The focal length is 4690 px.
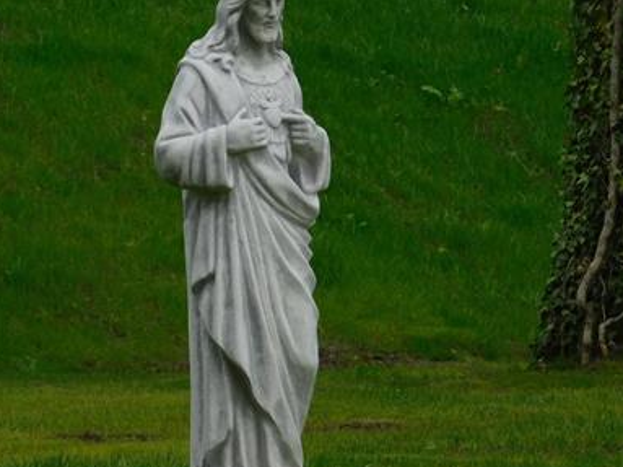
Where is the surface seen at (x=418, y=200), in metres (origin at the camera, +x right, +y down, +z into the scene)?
(1.29, -0.39, 56.50)

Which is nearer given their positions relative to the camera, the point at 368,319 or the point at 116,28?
the point at 368,319

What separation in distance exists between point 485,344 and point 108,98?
10172mm

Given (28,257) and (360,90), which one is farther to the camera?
(360,90)

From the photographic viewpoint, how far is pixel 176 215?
53391mm

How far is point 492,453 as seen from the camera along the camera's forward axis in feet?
98.7

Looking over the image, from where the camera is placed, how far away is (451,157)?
59.3 metres

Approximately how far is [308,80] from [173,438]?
28412 millimetres

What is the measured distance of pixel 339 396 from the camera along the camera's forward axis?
125 feet

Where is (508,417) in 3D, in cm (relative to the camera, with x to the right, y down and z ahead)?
(141, 132, 3370)

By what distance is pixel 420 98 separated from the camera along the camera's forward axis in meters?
61.8

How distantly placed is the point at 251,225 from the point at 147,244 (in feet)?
96.8

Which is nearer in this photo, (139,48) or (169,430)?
(169,430)

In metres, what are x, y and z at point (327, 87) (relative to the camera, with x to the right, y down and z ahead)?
(0.21, -1.89, 60.71)

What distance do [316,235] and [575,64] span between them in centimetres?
1047

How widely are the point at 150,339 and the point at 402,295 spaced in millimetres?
4140

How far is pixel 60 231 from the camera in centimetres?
5175

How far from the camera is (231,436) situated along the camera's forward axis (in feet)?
72.6

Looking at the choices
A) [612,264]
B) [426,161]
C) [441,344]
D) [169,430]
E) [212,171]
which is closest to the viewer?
[212,171]

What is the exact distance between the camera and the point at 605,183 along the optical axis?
40919mm

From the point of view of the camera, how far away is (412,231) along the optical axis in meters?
54.8

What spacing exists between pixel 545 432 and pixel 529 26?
35.1m

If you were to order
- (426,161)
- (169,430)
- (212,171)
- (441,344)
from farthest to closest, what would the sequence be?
(426,161) → (441,344) → (169,430) → (212,171)
